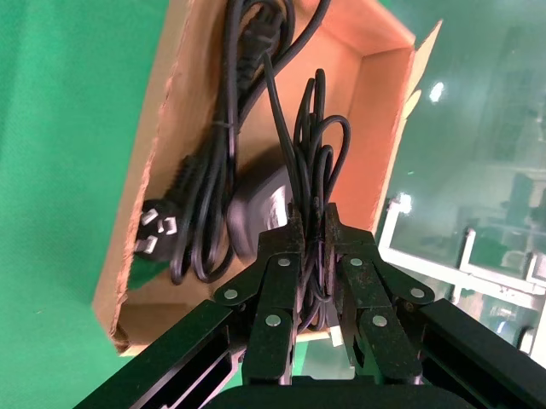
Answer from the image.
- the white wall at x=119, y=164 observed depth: no white wall visible
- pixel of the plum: plum not found
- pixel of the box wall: x=371, y=128
